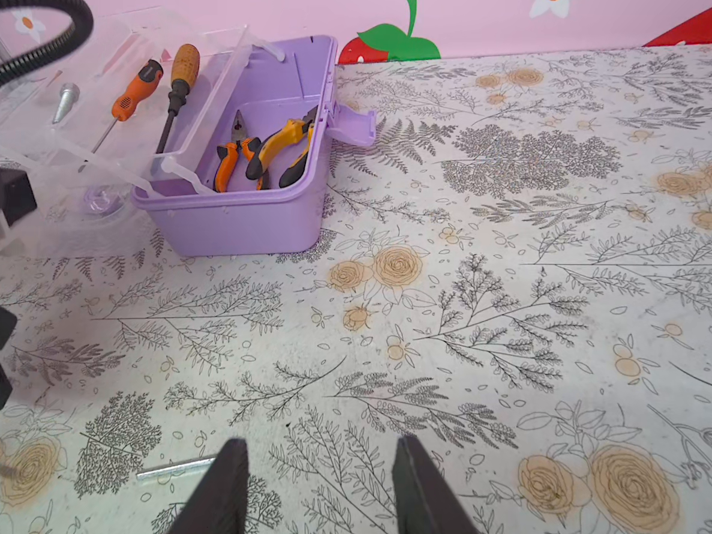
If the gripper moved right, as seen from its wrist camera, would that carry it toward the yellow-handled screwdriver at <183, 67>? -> no
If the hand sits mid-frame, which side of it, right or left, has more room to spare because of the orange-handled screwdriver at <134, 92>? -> right
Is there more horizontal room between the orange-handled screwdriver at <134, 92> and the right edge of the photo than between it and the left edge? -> yes
